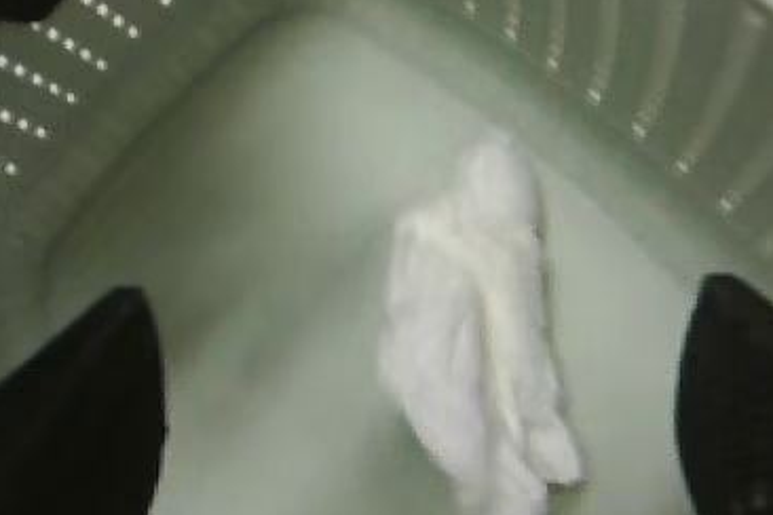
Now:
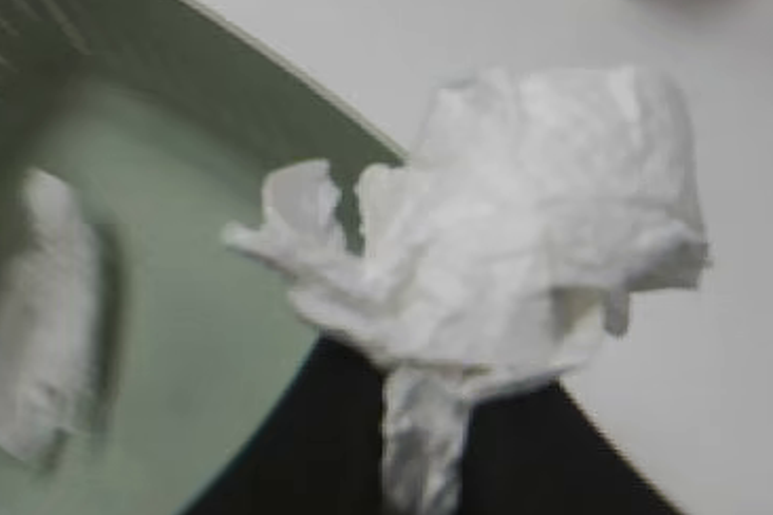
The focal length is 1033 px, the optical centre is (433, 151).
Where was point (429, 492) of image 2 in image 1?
moved
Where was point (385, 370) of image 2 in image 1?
on the gripper
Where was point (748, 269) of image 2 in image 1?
out of view
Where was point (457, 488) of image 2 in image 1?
on the gripper
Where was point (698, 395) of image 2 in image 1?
out of view
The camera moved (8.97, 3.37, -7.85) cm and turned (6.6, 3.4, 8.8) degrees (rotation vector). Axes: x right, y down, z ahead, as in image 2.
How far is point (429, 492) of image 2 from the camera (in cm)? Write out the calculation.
Match in image 1: it moved, so can't triangulate
Depth by eye ≈ 9.4 cm
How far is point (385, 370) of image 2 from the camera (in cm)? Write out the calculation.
Match in image 1: it moves with the camera, so can't triangulate
Depth by eye ≈ 9.6 cm
